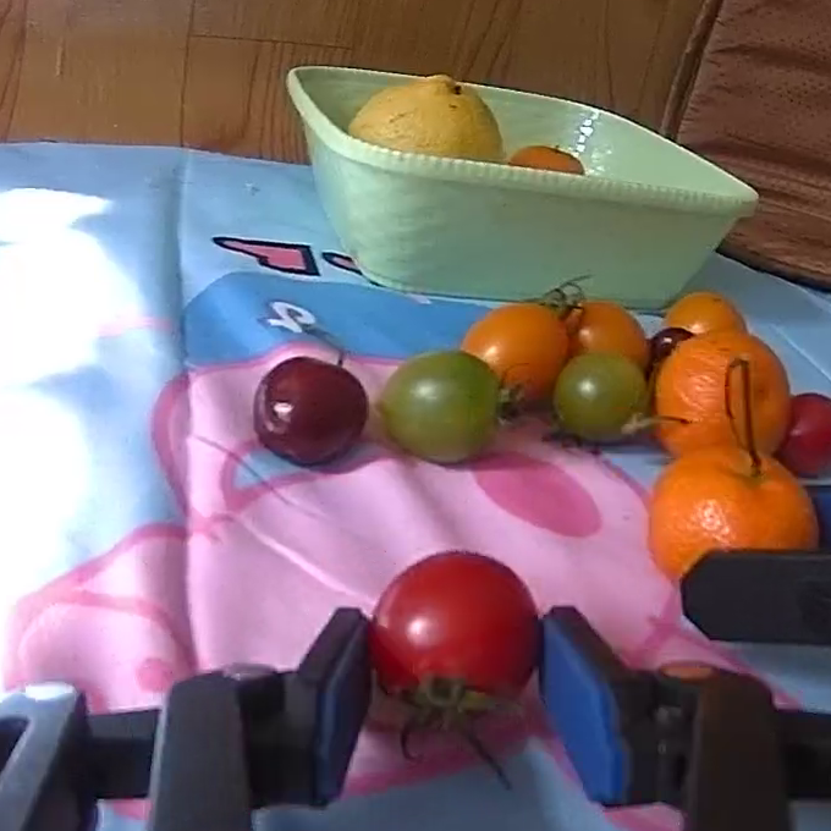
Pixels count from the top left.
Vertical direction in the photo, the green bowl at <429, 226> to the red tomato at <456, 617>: down.
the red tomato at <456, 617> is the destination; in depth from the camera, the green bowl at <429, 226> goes closer
